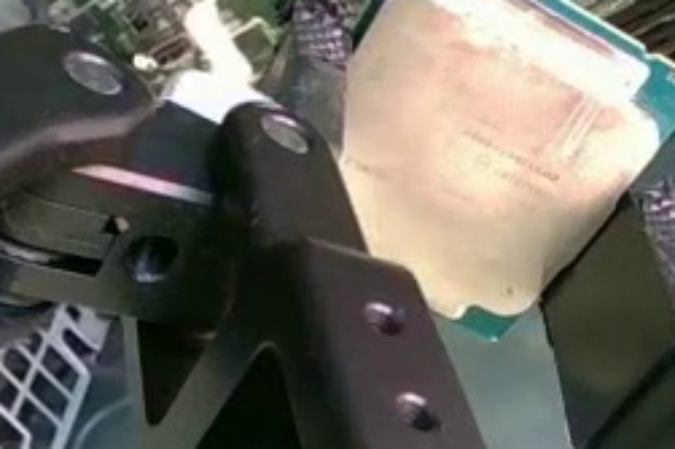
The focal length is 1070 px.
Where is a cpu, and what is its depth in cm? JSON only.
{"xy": [523, 170], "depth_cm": 14.6}
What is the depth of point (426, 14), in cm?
13.4
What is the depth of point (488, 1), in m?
0.137
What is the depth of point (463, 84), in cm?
13.9
